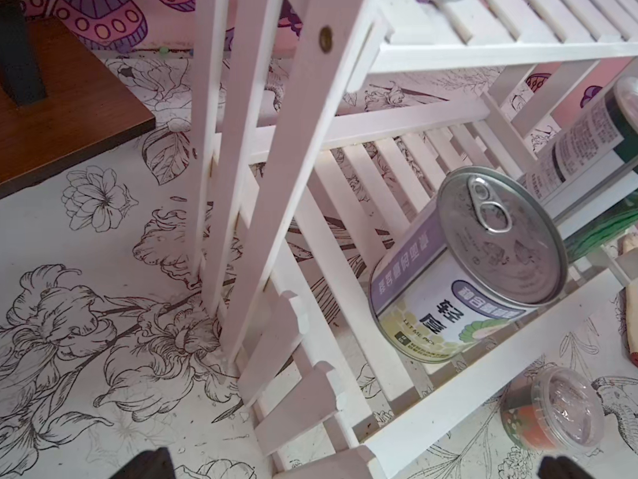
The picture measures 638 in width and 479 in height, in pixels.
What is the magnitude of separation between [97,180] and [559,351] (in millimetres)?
512

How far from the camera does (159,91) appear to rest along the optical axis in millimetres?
441

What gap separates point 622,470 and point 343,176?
16.56 inches

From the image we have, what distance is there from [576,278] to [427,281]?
197 mm

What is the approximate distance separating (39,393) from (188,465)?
0.11m

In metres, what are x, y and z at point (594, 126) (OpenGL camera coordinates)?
(0.166, 0.064, -0.219)

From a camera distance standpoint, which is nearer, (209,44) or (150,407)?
(209,44)

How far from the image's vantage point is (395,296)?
0.21 meters

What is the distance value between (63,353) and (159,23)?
1.140ft

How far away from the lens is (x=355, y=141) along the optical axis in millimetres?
298

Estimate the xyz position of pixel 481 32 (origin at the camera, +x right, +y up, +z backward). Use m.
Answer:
(0.054, 0.064, -0.126)

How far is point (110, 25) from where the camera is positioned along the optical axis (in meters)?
0.45

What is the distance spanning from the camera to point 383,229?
0.28 meters

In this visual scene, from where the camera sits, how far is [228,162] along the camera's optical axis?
7.83 inches

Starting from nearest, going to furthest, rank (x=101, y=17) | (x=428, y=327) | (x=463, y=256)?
(x=463, y=256), (x=428, y=327), (x=101, y=17)

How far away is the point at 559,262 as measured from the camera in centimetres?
18.4

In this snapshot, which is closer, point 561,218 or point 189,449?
point 561,218

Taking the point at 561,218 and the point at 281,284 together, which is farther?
the point at 561,218

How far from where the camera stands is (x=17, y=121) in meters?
0.36

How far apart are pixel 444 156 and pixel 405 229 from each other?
0.311 ft

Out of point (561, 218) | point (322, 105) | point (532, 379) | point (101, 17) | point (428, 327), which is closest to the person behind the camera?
point (322, 105)

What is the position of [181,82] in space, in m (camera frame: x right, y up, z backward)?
(-0.149, 0.162, -0.455)

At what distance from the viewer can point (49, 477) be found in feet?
0.85
